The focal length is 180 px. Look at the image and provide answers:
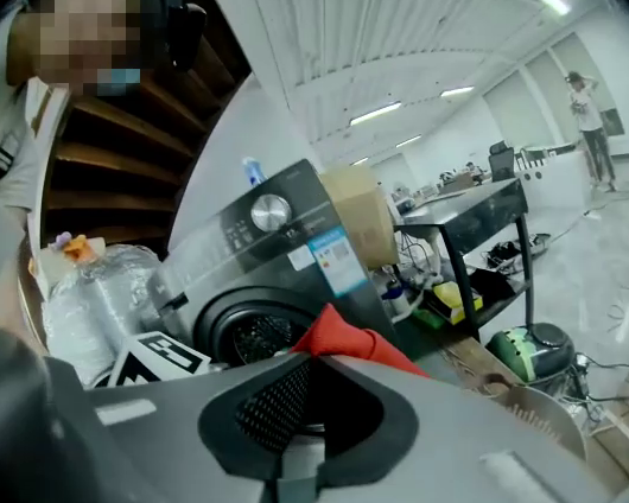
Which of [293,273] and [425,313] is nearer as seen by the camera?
[293,273]

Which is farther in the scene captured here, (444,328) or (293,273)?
(444,328)

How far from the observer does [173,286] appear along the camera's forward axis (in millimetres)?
380

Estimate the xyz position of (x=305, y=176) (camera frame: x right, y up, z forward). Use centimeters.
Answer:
(-1.6, 13.2, 30.3)

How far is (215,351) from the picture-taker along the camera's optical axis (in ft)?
1.335

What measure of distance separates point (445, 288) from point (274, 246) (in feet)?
3.026

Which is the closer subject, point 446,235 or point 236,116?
point 446,235

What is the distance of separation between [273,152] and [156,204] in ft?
3.680

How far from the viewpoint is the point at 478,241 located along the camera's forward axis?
0.513 meters

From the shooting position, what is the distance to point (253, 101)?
4.577 ft

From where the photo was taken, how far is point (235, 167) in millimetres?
1473

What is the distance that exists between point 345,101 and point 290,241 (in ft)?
11.122

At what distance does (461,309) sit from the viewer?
637 mm

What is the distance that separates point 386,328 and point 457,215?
491mm

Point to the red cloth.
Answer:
(349, 338)

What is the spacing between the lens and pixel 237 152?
1.455 metres

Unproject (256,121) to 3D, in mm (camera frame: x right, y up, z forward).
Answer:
(-533, 1207, 1436)

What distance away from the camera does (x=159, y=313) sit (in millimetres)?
432
